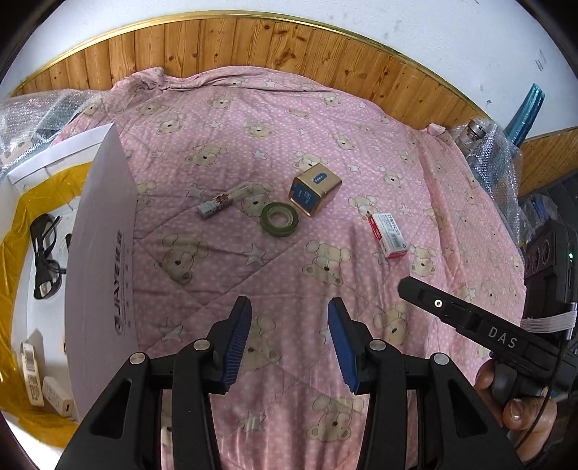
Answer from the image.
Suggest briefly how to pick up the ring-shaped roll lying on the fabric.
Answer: Grip it gently by its outer edges.
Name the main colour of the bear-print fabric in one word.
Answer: Pink
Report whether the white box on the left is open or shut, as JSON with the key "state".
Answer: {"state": "open"}
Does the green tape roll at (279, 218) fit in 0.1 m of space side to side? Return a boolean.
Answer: True
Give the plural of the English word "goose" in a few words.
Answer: The plural is "geese".
